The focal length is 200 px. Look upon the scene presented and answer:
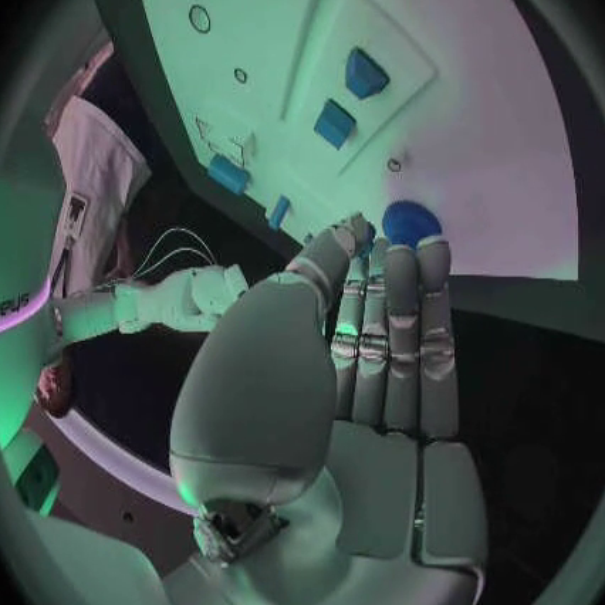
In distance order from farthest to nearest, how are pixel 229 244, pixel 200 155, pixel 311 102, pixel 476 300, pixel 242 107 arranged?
pixel 229 244, pixel 200 155, pixel 476 300, pixel 242 107, pixel 311 102

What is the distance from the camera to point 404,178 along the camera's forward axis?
0.422 feet

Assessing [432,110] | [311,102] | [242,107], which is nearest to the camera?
[432,110]

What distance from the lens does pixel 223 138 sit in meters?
0.178

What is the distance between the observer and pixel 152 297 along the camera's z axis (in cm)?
39.0

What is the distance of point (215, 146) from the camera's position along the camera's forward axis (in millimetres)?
211

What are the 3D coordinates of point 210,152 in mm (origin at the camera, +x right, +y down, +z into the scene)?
(-152, -195, 262)

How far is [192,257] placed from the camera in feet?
2.367

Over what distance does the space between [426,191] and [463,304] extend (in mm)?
176

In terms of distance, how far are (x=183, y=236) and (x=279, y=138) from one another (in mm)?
686

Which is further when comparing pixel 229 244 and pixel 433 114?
pixel 229 244

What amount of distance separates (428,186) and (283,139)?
0.136 meters

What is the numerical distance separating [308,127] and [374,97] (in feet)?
0.213

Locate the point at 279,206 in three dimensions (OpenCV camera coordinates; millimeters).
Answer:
(-33, -105, 252)

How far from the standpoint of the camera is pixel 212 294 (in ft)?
1.152

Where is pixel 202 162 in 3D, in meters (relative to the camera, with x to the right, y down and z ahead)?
(-0.198, -0.218, 0.315)

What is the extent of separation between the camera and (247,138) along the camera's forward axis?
174mm

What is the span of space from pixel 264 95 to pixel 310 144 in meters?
0.052

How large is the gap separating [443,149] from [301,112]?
105 millimetres

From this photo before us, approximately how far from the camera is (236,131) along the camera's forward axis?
17.2cm

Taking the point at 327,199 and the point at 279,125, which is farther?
the point at 327,199

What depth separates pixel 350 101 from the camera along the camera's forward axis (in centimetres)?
9.3
